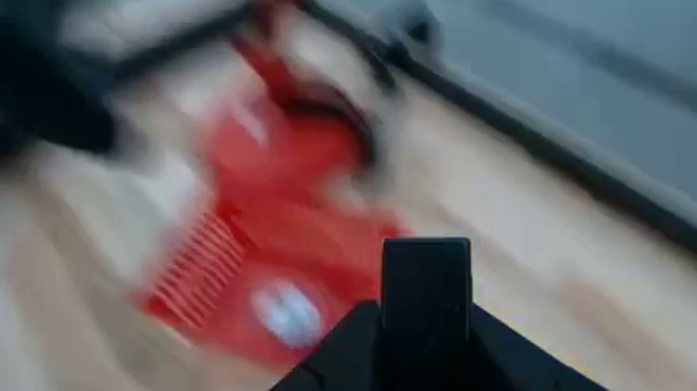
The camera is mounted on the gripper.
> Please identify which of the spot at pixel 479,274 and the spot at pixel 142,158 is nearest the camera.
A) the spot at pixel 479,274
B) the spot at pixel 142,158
A) the spot at pixel 479,274
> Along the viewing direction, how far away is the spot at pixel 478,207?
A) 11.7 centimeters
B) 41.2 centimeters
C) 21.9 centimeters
B) 41.2 centimeters
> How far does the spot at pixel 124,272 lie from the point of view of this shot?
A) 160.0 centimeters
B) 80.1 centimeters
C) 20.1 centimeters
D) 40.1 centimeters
D) 40.1 centimeters
